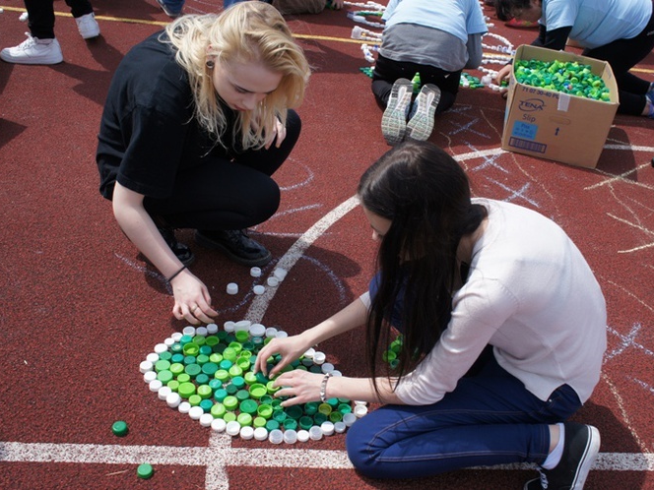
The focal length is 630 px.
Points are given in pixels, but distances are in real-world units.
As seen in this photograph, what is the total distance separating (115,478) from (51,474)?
0.22 m

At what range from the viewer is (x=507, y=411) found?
7.40 ft

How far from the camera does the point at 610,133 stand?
533 centimetres

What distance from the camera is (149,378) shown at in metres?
2.59

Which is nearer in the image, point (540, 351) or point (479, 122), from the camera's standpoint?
point (540, 351)

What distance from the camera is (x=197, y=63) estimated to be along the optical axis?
2.49 m

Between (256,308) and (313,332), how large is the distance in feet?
2.00

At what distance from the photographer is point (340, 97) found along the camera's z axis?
5.46 m

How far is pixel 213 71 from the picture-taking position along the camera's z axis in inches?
98.3

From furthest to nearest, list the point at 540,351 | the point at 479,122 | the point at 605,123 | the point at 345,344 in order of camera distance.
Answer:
1. the point at 479,122
2. the point at 605,123
3. the point at 345,344
4. the point at 540,351

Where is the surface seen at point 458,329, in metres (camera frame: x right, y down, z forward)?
(0.42, 0.27, 2.00)

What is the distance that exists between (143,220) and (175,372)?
645mm

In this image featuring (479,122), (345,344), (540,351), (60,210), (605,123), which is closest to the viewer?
(540,351)

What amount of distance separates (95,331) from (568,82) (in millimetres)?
4033

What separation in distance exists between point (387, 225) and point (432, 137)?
318 cm

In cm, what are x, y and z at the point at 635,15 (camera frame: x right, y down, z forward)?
(269, -201, 540)

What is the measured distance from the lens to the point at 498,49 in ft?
23.1

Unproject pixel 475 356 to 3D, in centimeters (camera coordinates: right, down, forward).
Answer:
(50, 37, 208)

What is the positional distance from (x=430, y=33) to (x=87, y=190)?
9.39 ft

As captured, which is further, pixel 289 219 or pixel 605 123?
pixel 605 123

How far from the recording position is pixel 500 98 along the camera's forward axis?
5.82 meters

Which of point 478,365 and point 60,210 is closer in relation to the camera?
point 478,365

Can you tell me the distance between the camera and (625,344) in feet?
10.0
